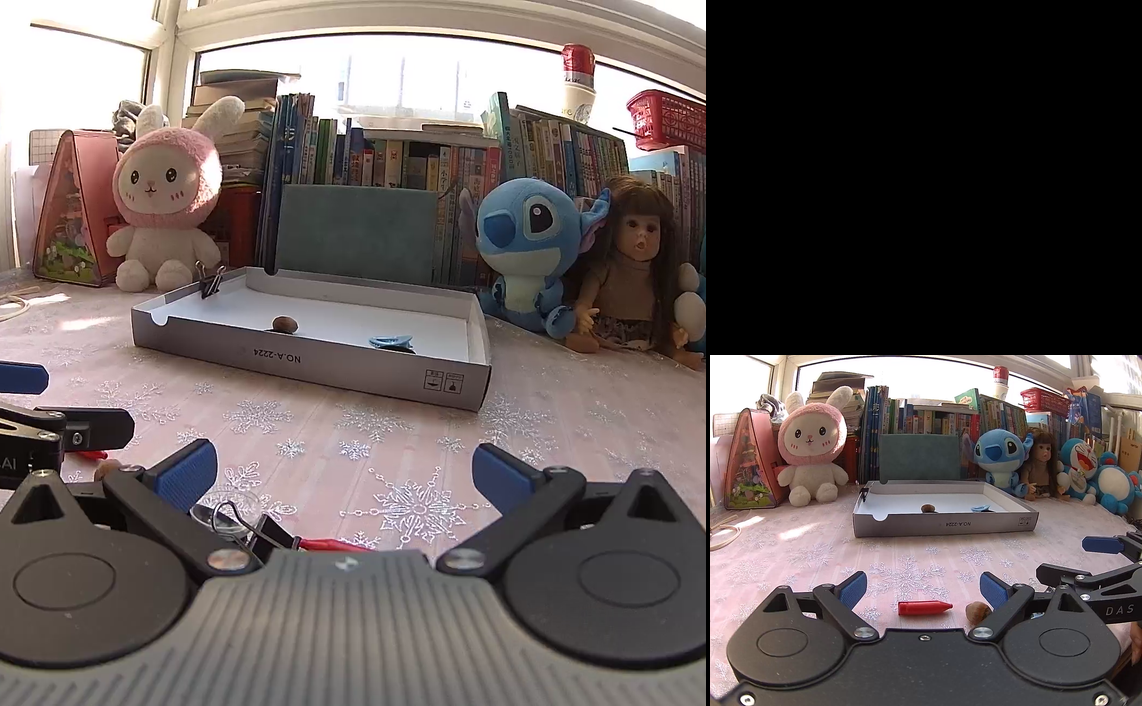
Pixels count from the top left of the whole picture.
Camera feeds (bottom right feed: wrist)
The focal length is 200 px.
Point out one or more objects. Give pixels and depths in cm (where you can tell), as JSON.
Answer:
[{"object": "blue hair clip", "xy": [980, 509]}, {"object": "small brown nut", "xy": [977, 612], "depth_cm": 14.8}, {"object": "tabletop", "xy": [791, 549], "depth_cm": 22.8}, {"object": "pink bunny toy", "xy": [811, 444], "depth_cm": 35.2}, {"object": "doll", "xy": [1042, 463], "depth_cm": 53.0}, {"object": "flat grey box", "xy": [945, 524], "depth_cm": 28.4}]

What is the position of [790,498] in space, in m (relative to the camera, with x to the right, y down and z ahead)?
(-0.292, -0.060, 0.365)

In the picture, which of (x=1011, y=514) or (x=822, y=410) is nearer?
(x=1011, y=514)

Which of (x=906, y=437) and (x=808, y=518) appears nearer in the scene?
(x=808, y=518)

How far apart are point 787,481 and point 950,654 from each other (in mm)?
473

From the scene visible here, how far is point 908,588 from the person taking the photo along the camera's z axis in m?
0.192

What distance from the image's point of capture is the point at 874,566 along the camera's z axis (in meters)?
0.217

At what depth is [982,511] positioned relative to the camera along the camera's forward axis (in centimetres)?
36.5

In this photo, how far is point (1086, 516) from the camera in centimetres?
42.7

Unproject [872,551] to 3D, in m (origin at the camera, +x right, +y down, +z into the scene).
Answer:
(-0.066, 0.031, 0.245)

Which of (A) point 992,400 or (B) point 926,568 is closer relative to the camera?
(B) point 926,568

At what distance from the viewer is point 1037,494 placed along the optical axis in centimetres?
55.3

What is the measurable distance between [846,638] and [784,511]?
397 mm

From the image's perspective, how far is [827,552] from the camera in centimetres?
23.3

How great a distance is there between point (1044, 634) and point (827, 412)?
47.8 cm

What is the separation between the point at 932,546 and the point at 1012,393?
0.805 metres

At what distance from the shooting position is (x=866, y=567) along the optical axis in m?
0.214

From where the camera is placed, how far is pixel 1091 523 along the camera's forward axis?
38.8 cm
